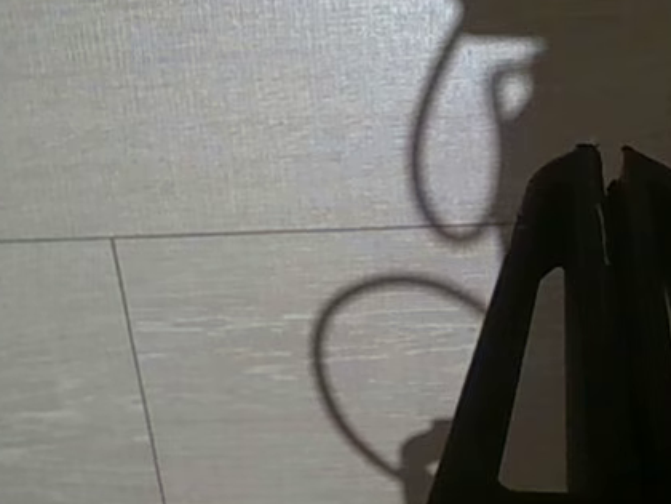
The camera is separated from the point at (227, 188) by 48.6 centimeters.
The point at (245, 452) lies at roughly 54.2 centimeters from the camera.
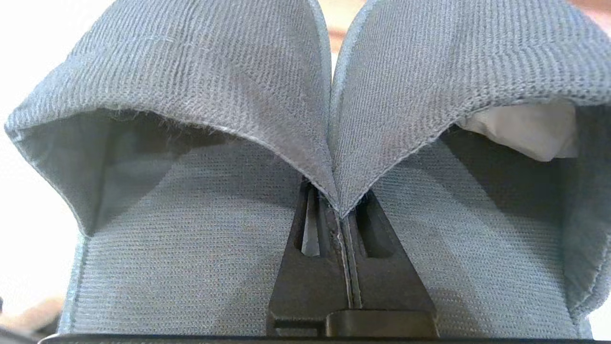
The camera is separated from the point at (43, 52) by 53.6 centimeters.
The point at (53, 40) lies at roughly 53.5 centimeters from the camera.
